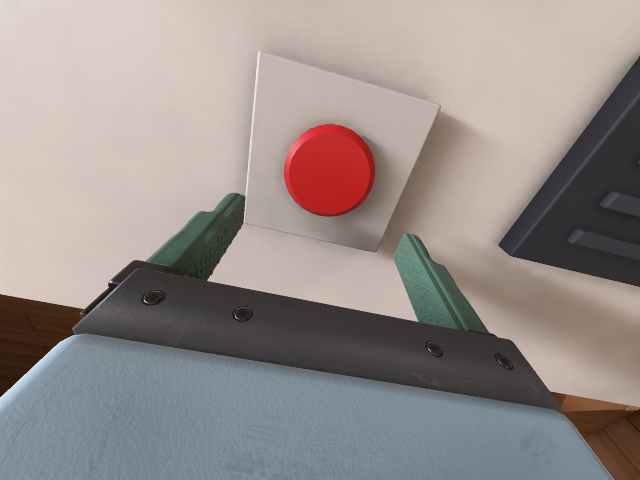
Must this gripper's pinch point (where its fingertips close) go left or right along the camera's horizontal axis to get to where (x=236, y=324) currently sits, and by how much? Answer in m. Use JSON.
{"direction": "left", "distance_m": 0.022}

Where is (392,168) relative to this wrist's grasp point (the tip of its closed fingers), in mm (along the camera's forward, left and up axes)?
(7, -46, 40)

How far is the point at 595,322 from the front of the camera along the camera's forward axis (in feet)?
0.836

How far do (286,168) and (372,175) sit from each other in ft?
0.183

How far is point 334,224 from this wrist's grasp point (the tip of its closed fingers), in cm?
3.2

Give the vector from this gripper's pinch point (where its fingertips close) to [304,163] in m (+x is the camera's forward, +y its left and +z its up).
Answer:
(-0.004, 0.012, 0.040)

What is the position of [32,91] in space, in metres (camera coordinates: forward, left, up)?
(0.158, 0.191, 0.099)

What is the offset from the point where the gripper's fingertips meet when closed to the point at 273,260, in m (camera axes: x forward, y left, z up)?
(0.072, 0.047, -0.027)

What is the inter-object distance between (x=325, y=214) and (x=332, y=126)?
0.056 metres

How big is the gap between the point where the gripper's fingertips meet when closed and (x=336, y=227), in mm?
33

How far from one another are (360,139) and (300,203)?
0.056m

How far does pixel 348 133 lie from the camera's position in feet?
0.463

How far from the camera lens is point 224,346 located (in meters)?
0.050

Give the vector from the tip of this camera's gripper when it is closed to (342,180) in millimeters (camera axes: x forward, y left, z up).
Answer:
(1, -12, 31)

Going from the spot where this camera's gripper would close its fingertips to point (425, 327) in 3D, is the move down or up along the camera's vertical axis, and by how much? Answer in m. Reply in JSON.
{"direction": "down", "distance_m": 0.033}

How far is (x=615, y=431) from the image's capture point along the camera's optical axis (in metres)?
1.831

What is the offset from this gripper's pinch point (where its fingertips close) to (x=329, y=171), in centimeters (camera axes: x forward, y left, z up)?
(-0.1, -0.3, 3.6)

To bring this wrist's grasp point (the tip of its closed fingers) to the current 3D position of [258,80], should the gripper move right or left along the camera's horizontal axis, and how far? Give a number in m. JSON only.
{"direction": "left", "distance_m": 0.038}

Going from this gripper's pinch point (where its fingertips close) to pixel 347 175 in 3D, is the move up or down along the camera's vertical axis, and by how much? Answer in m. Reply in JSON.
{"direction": "up", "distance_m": 0.034}

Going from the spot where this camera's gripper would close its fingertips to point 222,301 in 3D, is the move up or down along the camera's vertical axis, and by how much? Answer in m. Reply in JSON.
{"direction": "down", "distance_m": 0.023}
